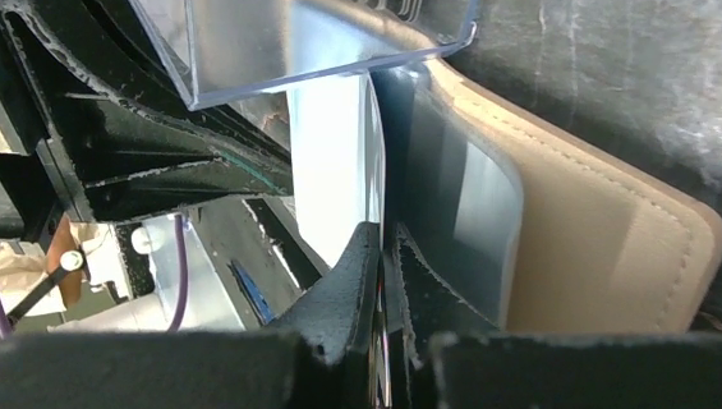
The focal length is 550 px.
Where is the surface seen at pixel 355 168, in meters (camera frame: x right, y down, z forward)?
(-0.001, -0.012, 0.175)

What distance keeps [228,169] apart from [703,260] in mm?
171

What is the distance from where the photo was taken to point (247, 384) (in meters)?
0.033

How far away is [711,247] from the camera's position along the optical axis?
0.081 meters

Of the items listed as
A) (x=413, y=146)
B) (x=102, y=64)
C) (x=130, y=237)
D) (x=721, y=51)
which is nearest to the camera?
(x=721, y=51)

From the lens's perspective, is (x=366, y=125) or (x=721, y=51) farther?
(x=366, y=125)

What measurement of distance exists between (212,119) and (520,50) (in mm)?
126

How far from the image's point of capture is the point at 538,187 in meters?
0.111

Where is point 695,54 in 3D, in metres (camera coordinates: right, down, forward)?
(0.051, -0.023, 0.080)

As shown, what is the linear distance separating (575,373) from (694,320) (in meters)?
0.076

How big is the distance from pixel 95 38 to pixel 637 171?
0.503 feet

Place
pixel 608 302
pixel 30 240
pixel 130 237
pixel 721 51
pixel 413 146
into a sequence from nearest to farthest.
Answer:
1. pixel 721 51
2. pixel 608 302
3. pixel 413 146
4. pixel 30 240
5. pixel 130 237

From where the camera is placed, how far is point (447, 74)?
0.124 metres

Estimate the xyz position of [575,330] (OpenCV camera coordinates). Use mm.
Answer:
(45, 26, 114)

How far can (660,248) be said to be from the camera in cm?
8.9

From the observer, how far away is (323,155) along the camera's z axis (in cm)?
19.0

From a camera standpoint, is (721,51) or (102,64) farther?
(102,64)

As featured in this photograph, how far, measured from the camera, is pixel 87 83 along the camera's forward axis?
16.4 cm

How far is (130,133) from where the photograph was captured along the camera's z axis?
0.198 meters

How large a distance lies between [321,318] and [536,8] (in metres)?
0.071

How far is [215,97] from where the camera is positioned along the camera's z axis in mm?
113

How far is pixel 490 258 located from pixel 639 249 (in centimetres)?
3.8
